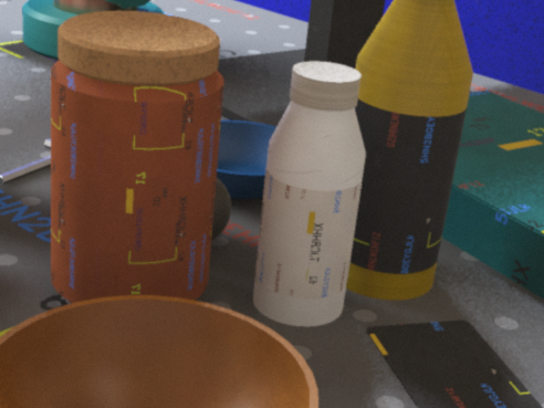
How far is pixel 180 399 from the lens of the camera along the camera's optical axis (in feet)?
1.211

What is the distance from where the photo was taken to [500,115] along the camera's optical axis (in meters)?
0.657

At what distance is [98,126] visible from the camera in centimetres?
38.9

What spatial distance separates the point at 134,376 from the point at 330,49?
404 millimetres

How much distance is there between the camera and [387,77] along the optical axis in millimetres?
430

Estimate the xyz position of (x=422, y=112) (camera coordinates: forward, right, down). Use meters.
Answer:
(0.432, 0.069, -0.042)

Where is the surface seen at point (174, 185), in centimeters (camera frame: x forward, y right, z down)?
(40.5, -4.2, -0.8)

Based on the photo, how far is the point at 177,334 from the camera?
377 millimetres

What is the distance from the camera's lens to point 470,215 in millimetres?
523

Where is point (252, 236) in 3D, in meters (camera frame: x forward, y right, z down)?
(0.523, -0.011, 0.018)

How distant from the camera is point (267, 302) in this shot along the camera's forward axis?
0.444 m

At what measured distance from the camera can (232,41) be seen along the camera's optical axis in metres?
0.895

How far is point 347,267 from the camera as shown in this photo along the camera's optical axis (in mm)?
444
